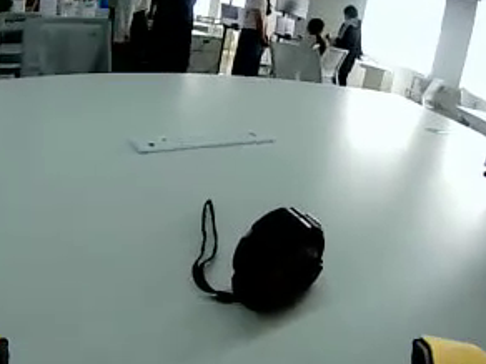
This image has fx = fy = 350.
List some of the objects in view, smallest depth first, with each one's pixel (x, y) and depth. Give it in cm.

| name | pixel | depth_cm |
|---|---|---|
| white ruler | [153, 143] | 60.2 |
| gray mesh chair | [54, 45] | 142.0 |
| gray mesh chair | [292, 60] | 173.7 |
| gray mesh chair | [332, 59] | 379.7 |

